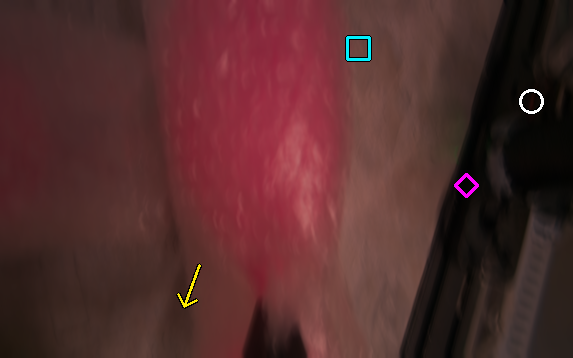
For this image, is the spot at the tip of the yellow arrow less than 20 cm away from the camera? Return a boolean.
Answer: true
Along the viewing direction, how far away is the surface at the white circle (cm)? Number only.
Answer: 22.1
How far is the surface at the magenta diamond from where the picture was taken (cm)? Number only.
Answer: 20.3
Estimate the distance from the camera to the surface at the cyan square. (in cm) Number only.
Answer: 18.8
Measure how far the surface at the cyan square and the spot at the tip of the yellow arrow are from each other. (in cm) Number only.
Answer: 22.4
